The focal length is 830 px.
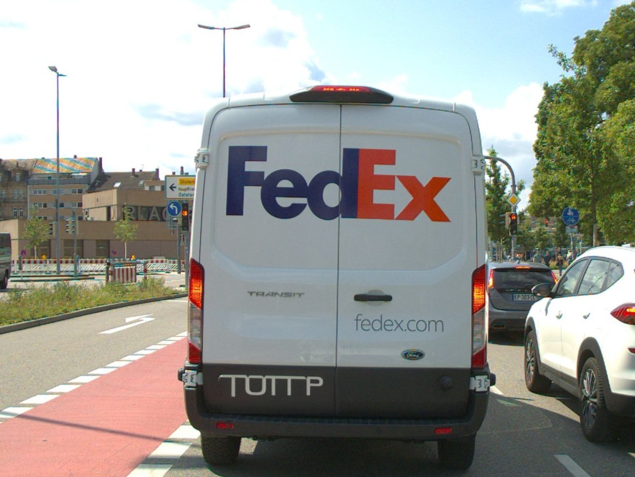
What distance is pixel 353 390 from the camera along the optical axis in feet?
16.5

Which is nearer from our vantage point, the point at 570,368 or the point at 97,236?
the point at 570,368

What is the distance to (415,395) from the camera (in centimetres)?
501

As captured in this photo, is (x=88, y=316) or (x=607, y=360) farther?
(x=88, y=316)

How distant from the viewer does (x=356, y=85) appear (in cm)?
519

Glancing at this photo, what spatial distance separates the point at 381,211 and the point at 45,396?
17.7 feet

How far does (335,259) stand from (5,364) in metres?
7.73

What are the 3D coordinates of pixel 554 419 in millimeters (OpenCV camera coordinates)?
(2333, 1692, 7987)

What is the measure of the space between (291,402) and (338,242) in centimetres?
99

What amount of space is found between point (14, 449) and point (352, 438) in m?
3.07

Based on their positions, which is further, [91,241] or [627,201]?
[91,241]

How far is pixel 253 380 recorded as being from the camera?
5.18 m

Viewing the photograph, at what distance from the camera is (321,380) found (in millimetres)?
5090

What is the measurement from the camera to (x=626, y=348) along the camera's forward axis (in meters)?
6.44

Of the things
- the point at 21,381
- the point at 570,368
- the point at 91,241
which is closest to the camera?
the point at 570,368

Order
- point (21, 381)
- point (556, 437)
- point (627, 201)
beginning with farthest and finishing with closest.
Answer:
point (627, 201) → point (21, 381) → point (556, 437)

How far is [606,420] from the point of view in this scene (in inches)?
263

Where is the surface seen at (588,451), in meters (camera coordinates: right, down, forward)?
(2.19, 1.64, 6.56)

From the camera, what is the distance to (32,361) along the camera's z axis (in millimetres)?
11814

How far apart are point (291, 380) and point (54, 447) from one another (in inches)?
99.0

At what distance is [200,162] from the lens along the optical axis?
532cm

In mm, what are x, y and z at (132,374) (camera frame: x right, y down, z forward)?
(-2386, 1670, 10820)

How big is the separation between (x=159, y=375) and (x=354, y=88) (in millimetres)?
6418
